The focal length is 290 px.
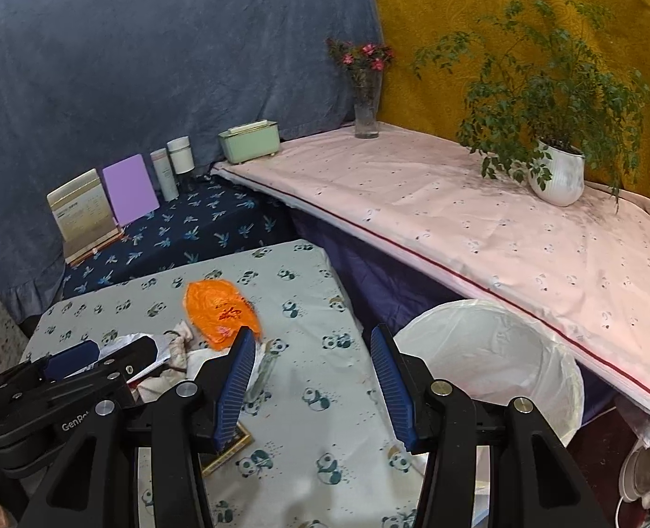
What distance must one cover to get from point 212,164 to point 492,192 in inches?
36.87

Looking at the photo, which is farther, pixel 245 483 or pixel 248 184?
pixel 248 184

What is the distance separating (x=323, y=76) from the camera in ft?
3.322

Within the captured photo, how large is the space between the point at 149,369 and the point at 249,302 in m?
0.179

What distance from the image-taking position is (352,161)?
800 millimetres

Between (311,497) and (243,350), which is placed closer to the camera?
(243,350)

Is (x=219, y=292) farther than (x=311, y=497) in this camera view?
Yes

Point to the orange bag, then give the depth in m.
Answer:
[220,313], 0.355 m

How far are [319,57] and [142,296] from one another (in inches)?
41.94

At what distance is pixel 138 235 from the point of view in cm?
72.1

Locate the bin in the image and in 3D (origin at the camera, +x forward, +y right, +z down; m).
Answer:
(493,369), at (0.372, 0.262, 0.162)

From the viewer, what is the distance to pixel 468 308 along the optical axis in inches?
13.78

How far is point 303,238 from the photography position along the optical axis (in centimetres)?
93.4

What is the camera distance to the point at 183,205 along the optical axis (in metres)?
0.861

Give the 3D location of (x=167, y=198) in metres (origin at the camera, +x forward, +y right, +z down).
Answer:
(0.910, -0.560, -0.234)

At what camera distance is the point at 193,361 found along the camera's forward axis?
1.021ft

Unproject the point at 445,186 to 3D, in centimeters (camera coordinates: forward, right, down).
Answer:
(61.1, 27.9, -17.7)

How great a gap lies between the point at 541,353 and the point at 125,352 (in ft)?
1.435

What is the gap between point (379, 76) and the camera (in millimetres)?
955
